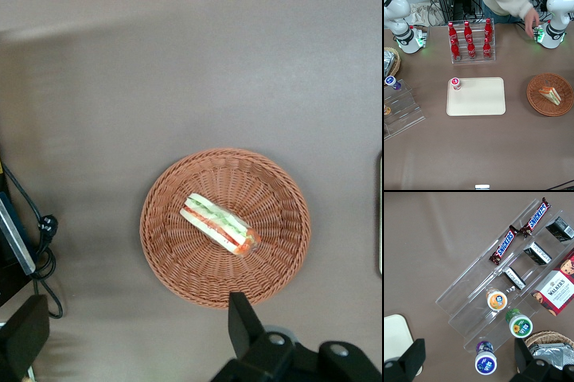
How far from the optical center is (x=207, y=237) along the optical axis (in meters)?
0.587

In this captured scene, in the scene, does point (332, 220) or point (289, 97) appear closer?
point (289, 97)

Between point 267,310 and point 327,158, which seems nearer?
point 327,158

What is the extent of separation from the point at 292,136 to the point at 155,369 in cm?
56.9

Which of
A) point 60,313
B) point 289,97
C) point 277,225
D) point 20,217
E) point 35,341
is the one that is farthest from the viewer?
point 60,313

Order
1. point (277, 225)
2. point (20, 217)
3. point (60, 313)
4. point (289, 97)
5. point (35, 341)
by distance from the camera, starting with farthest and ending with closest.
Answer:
1. point (60, 313)
2. point (20, 217)
3. point (277, 225)
4. point (289, 97)
5. point (35, 341)

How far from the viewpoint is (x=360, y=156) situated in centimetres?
55.6

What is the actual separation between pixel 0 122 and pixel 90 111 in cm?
18.0

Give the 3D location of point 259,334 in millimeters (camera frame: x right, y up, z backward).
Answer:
(25, -53, -114)

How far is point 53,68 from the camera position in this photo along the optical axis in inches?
21.71

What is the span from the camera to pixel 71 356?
2.229 ft

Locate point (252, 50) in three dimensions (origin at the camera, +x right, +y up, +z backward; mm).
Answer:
(104, 238, -529)

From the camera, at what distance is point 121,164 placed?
1.906 feet

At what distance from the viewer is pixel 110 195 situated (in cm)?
59.5

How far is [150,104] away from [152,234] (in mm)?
235

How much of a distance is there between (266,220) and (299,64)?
27.6cm

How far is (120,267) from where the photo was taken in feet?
2.053

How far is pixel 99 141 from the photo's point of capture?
22.61 inches

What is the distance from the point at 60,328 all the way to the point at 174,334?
0.829 feet

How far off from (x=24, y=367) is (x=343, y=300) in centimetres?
63.5

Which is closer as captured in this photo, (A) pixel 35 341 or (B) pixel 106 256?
(A) pixel 35 341

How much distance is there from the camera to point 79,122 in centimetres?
56.9

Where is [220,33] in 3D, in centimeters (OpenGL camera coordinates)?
(4.8, 26.6, -52.6)
